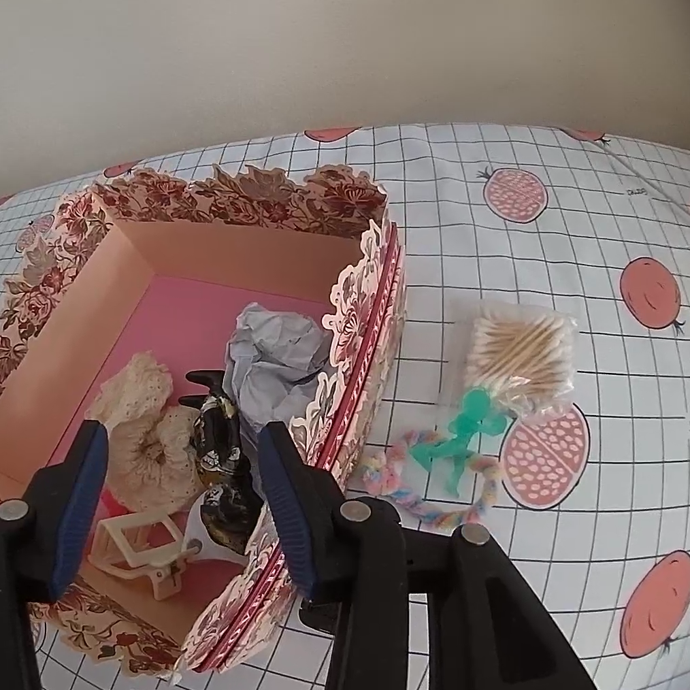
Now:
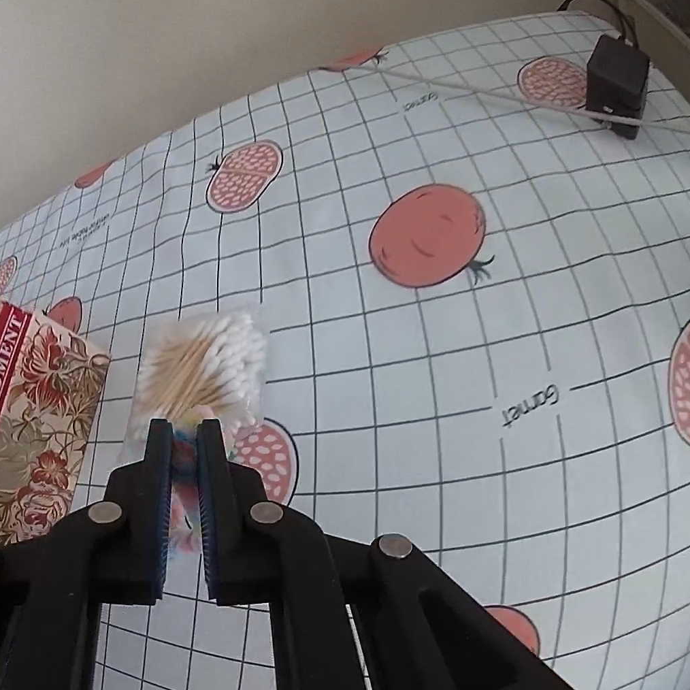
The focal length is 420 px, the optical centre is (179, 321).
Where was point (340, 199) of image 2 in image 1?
[597, 244]
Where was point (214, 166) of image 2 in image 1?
[485, 174]
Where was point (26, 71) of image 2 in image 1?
[290, 6]
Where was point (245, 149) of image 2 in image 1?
[512, 171]
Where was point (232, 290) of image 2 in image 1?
[528, 288]
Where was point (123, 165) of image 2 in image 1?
[371, 136]
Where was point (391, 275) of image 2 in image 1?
[635, 313]
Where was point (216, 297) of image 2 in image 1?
[516, 289]
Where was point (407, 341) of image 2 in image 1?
[647, 363]
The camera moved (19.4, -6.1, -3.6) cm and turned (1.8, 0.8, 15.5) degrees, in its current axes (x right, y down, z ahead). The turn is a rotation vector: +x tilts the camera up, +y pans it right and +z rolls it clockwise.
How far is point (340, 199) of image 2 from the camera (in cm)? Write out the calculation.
Same point in image 1: (597, 244)
Lens distortion: too large to triangulate
Depth ≈ 23.7 cm
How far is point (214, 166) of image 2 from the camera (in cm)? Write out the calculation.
Same point in image 1: (485, 174)
Lens distortion: too large to triangulate
Depth ≈ 32.6 cm
